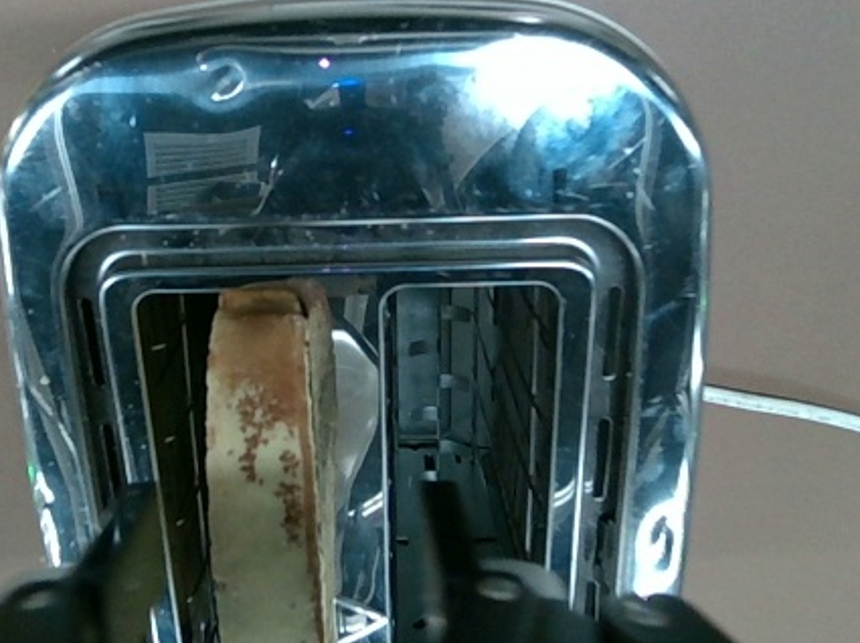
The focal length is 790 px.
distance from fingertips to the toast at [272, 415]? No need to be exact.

I'd put it at 4cm.

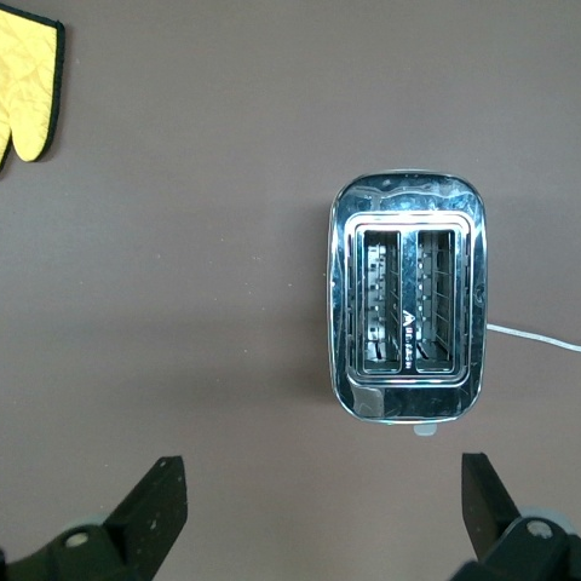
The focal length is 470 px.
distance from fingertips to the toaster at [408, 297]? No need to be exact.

I'd put it at 30cm.

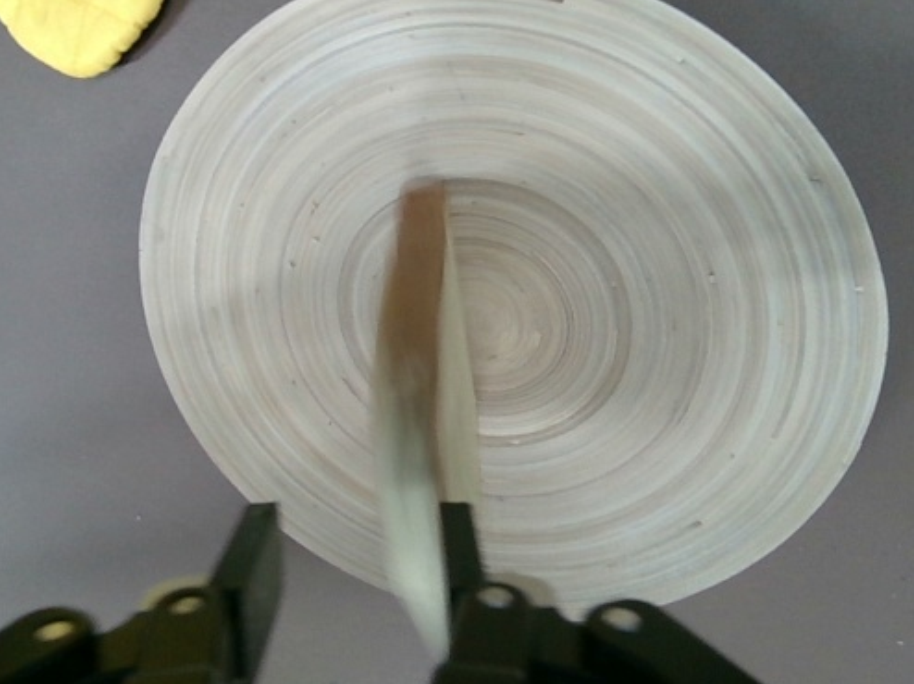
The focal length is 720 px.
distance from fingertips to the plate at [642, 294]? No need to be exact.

I'd put it at 17cm.

